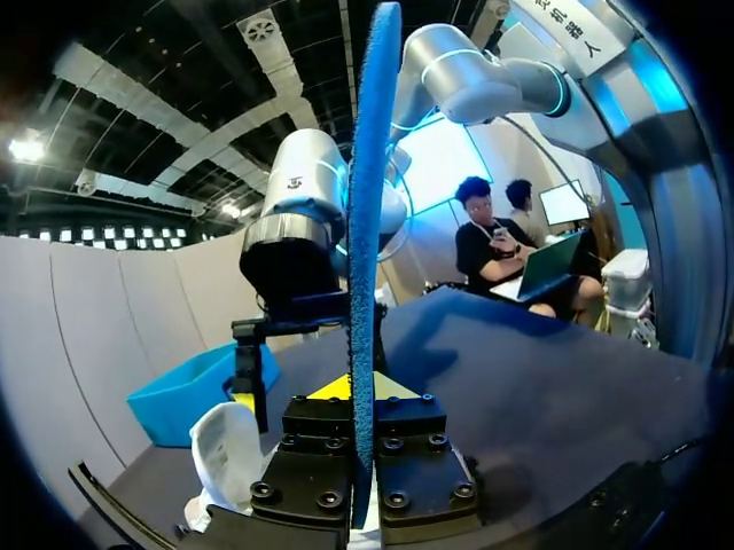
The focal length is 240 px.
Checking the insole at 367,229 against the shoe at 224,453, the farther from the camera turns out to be the shoe.
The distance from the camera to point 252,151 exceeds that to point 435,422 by 4.56 meters.
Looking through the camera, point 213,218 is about 6.06 meters away.
